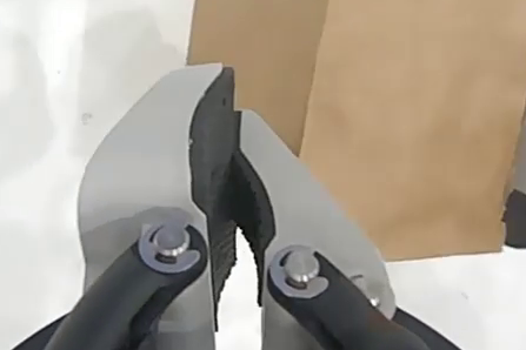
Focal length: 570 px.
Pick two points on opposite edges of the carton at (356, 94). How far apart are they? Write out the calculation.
Real size ≈ 10.6 cm
Opposite edges: (188, 56), (520, 131)
Size in the image = √((520 - 188)² + (131 - 56)²) = 340 px
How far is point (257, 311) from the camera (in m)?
0.240
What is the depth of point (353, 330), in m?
0.077
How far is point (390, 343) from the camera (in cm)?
7.4
